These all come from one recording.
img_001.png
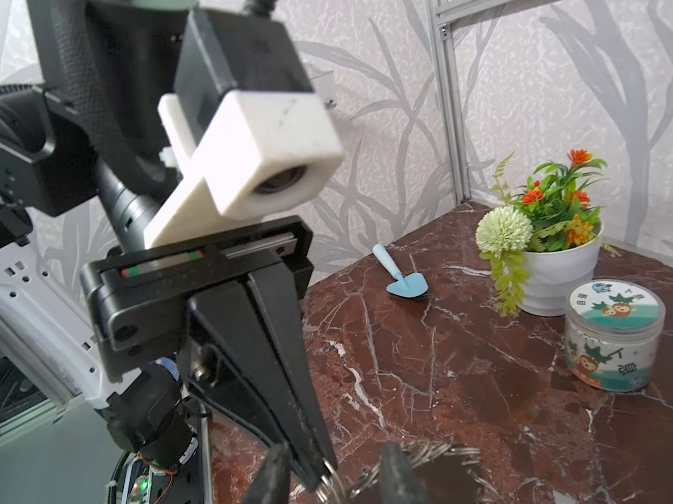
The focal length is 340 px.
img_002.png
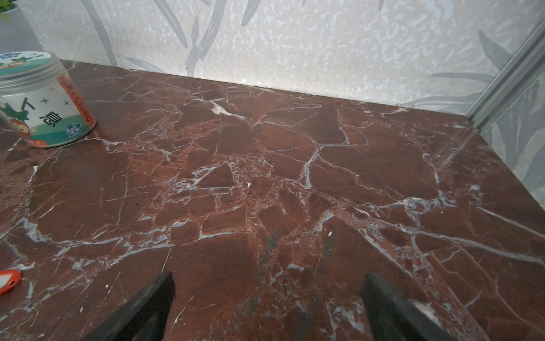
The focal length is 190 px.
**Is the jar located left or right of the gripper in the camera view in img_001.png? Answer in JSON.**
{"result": "right"}

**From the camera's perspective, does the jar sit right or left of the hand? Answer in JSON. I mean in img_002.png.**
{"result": "left"}

